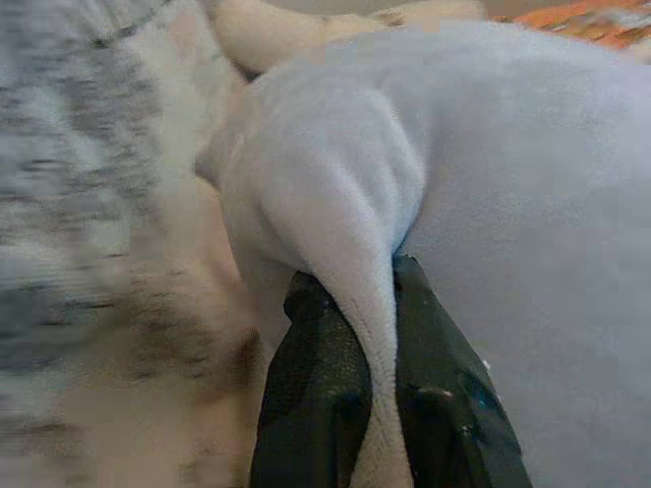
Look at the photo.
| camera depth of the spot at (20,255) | 0.166 m |
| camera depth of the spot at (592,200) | 0.103 m |
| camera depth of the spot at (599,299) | 0.092 m |
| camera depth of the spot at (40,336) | 0.163 m |
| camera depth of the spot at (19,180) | 0.184 m |
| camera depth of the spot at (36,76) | 0.227 m |
